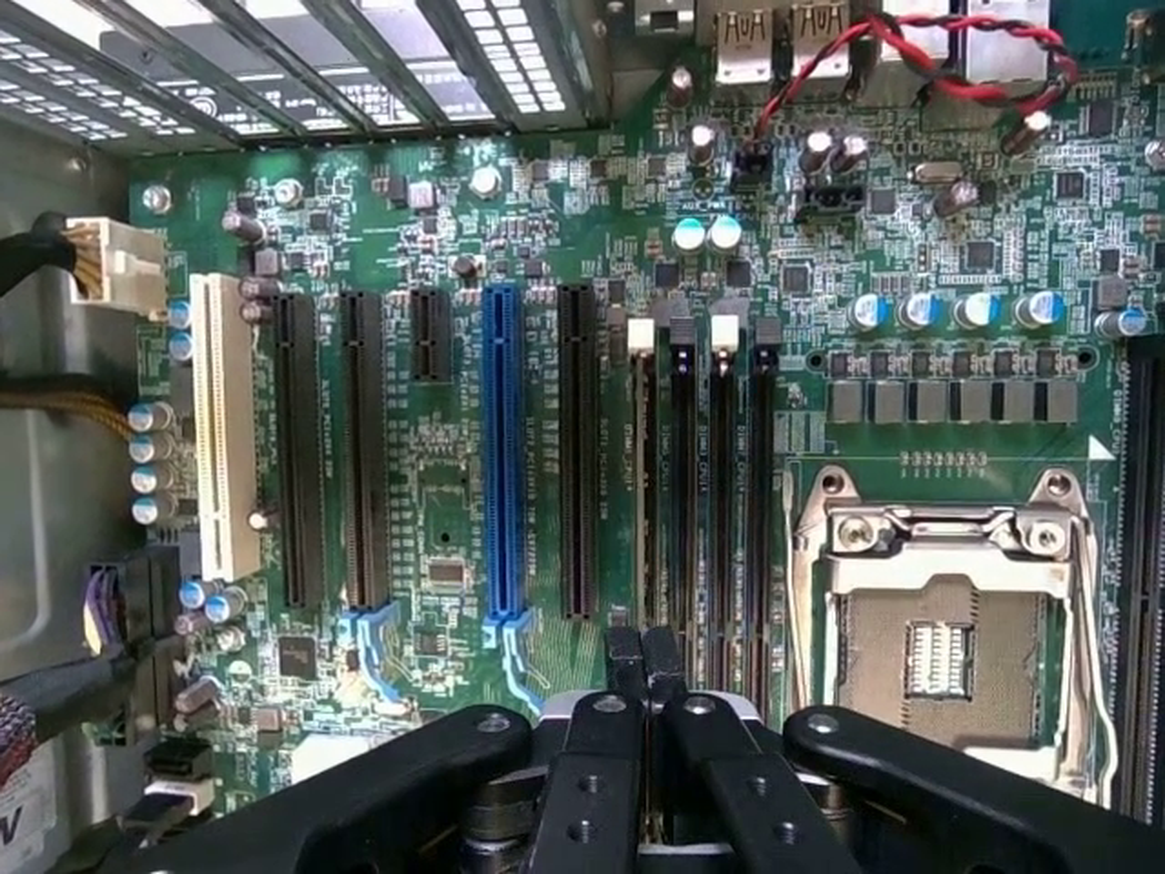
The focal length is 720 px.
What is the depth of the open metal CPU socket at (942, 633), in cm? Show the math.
Real size ≈ 7.5 cm
Edge pixels: (792, 633), (1096, 635)
Apparent size = sqrt((1096 - 792)^2 + (635 - 633)^2) = 304 px
Distance = focal length * real size / apparent size = 720 * 7.5 / 304 = 17.8 cm
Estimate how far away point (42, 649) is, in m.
0.194
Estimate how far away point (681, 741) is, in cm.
10.3
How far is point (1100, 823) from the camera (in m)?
0.078
